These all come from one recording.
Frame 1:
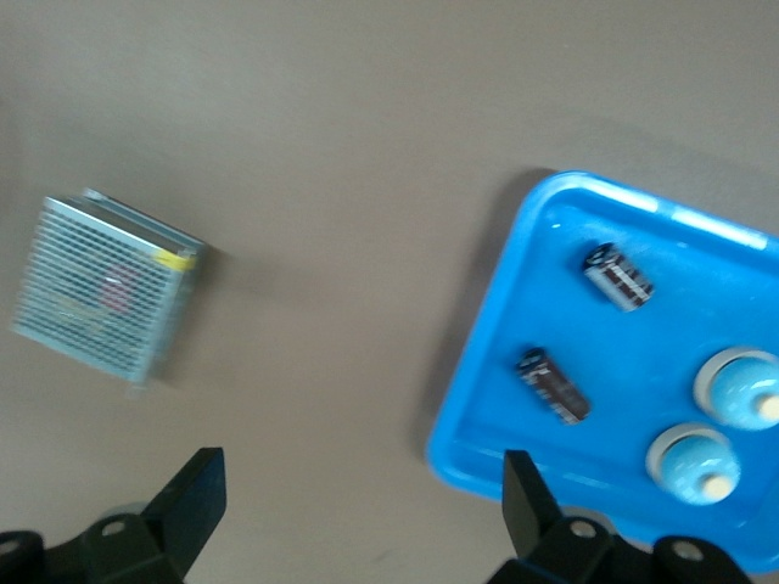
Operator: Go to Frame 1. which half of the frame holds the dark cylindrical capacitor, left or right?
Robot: right
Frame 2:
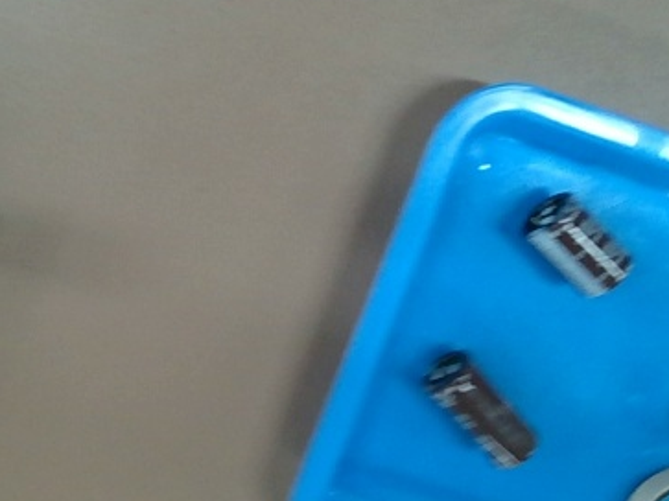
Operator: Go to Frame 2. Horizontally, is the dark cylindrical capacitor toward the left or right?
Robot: right
